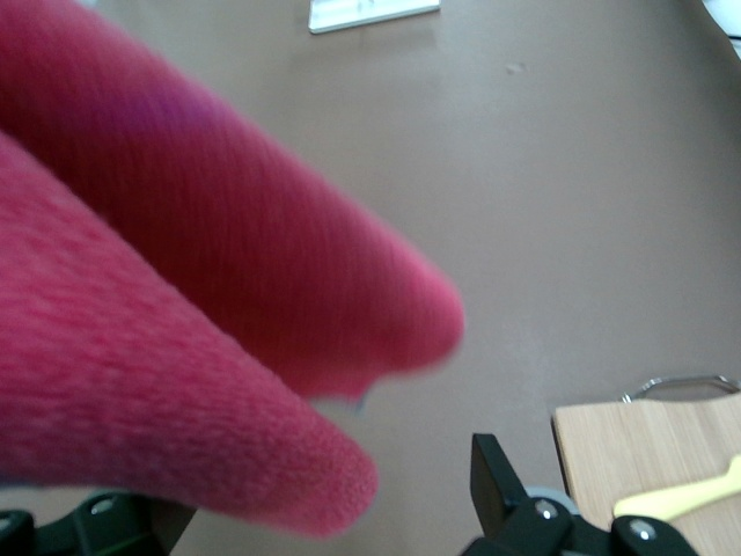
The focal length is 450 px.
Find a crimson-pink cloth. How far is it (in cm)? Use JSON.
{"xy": [193, 286], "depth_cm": 12.9}
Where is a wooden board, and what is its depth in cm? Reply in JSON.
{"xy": [621, 451], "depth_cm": 37.3}
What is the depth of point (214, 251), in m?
0.126
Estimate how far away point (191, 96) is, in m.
0.113
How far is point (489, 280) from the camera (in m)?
0.491
